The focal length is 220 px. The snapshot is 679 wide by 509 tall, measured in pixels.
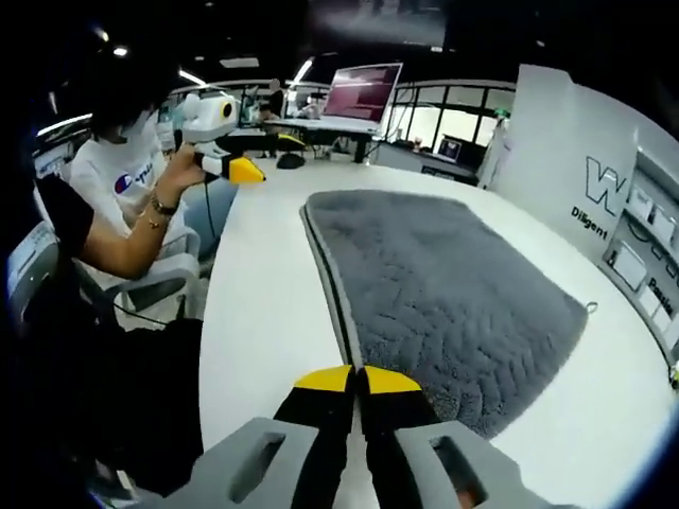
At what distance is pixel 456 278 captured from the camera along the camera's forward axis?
0.722ft

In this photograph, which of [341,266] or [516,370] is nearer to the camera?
[516,370]

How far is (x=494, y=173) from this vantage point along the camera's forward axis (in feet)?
7.063

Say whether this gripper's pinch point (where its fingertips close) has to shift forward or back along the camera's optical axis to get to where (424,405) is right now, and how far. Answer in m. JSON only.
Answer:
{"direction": "back", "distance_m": 0.055}

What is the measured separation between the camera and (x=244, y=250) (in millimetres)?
206

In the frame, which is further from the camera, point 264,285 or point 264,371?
point 264,285

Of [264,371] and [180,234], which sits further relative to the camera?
[180,234]

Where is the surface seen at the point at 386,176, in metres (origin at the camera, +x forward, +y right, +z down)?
(0.623, 0.099, -0.261)

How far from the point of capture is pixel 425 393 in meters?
0.113

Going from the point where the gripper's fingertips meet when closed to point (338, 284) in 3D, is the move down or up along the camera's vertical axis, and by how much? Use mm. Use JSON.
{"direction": "up", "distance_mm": 39}

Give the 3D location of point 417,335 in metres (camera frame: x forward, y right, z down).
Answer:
(0.151, 0.046, 0.050)

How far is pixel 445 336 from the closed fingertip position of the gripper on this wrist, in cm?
6.3

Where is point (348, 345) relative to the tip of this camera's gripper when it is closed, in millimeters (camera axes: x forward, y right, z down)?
(10, -14, -4)

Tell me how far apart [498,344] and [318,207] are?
274 mm

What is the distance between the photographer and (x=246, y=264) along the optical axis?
189mm

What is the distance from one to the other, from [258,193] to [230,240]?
0.158 m

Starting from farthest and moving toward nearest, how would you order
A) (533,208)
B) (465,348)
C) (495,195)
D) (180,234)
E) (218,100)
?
(533,208), (495,195), (180,234), (218,100), (465,348)

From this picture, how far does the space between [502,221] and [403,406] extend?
634 millimetres

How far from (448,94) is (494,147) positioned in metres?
2.512

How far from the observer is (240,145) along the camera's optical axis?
29.5 centimetres

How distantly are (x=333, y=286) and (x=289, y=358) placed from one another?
0.074 m

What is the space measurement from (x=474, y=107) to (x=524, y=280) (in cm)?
437.1

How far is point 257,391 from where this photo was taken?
102 millimetres

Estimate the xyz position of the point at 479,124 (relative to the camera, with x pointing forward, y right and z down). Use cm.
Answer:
(293.7, 222.4, -248.2)

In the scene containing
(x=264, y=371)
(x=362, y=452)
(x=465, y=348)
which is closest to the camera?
(x=362, y=452)

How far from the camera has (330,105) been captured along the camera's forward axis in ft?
2.347

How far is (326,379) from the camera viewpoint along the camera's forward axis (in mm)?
92
